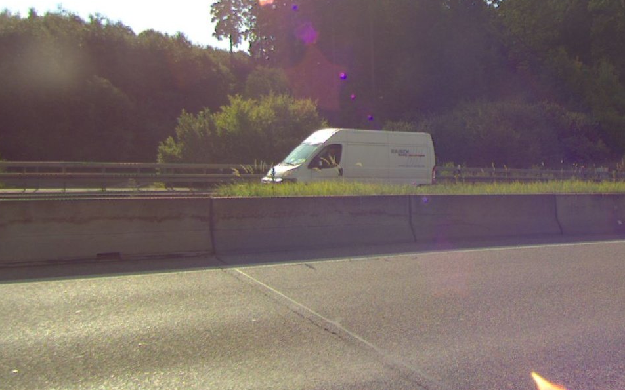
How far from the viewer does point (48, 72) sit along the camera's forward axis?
275 ft

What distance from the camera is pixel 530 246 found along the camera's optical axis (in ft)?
35.5

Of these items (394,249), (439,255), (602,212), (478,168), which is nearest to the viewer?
(439,255)

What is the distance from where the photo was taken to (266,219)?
10390 millimetres

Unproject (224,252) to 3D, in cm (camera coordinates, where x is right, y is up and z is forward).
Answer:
(-128, -80, 993)

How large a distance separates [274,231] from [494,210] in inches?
177

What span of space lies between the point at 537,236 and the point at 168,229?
6771 millimetres

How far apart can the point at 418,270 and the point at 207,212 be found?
3372 millimetres

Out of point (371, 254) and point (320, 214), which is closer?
point (371, 254)

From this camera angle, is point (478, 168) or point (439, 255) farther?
point (478, 168)

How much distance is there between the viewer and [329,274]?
825 centimetres

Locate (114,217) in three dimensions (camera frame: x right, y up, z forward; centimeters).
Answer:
(-272, -29, 955)

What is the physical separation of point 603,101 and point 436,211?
221 feet

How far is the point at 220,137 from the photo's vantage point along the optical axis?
33.0 meters

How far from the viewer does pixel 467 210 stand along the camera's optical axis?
1199cm

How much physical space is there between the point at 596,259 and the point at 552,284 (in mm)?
2445

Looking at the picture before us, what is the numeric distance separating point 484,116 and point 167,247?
48.6m

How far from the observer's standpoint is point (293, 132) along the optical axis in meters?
35.6

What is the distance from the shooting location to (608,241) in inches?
455

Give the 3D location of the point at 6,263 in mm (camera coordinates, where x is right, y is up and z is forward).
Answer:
(-3841, -826, 8891)

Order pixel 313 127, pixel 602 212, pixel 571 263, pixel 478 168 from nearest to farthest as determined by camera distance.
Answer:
pixel 571 263 < pixel 602 212 < pixel 478 168 < pixel 313 127

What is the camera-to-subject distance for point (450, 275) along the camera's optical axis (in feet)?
26.6

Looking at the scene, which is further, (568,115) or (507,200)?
(568,115)
